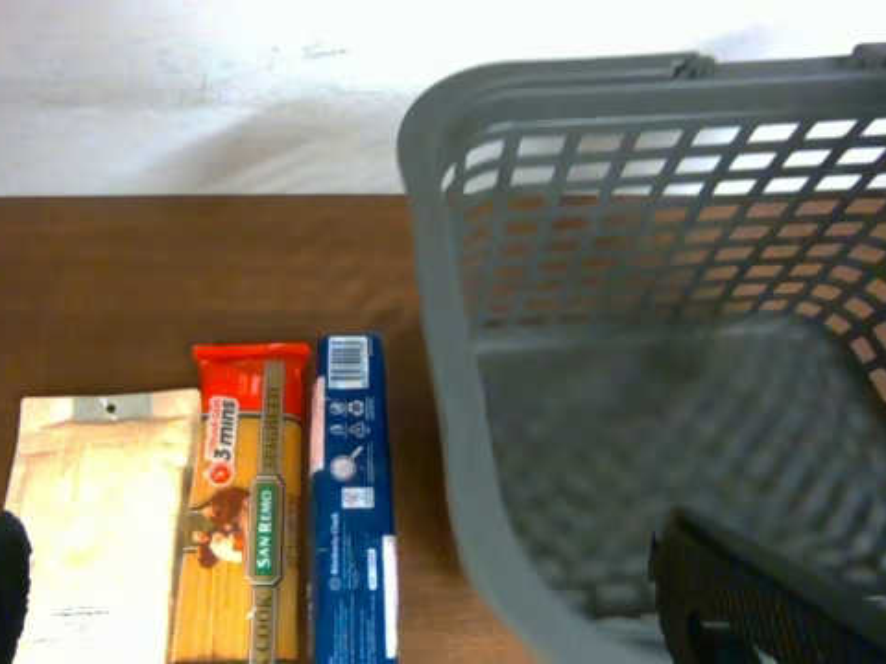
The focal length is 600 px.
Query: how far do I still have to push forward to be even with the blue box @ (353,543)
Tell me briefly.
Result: Around 8.9 inches forward.
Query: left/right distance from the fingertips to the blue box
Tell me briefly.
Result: Around 0.3 inches left.
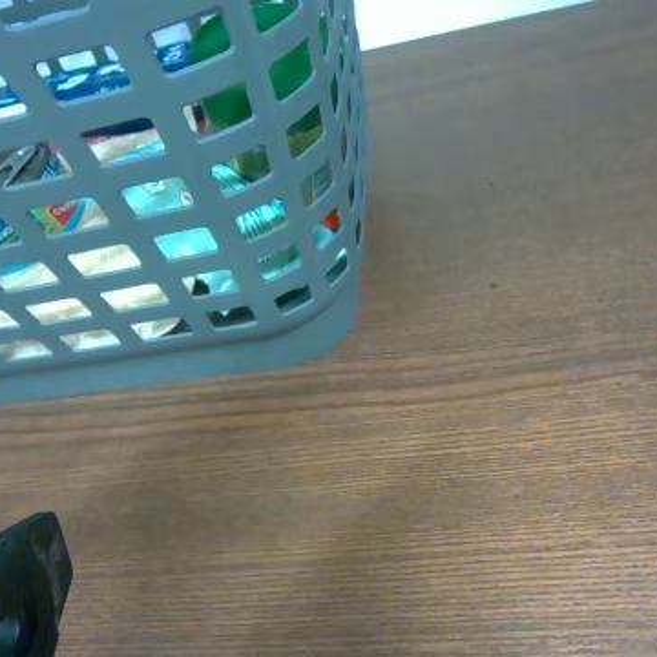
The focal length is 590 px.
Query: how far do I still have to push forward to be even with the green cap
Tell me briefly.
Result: Around 6.1 inches forward.
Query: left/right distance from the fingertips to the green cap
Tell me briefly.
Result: Around 1.1 inches left.
